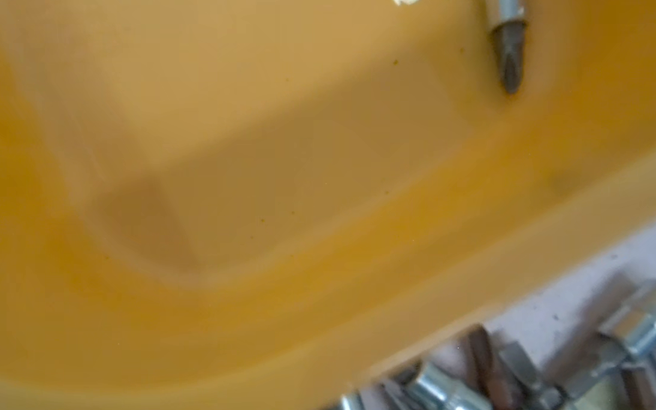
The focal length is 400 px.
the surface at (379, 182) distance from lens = 4 in.
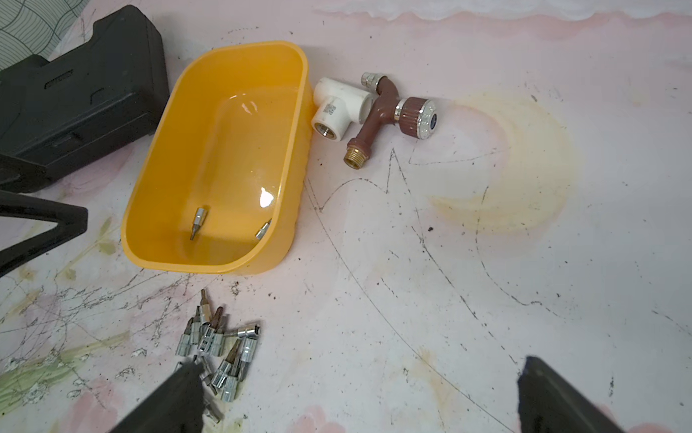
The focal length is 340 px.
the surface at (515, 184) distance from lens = 12 in.
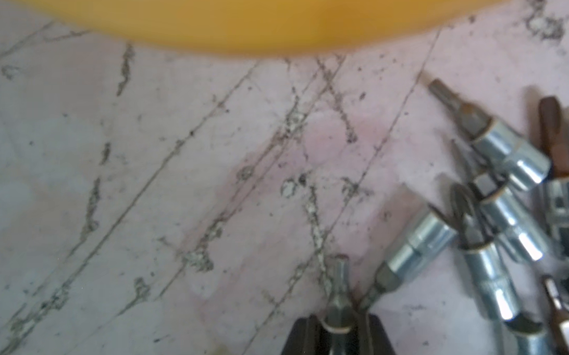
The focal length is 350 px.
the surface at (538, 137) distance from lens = 3 in.
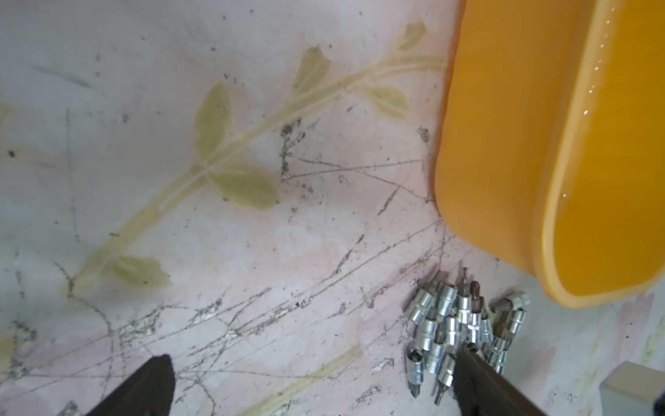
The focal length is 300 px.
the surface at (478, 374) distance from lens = 3 in.
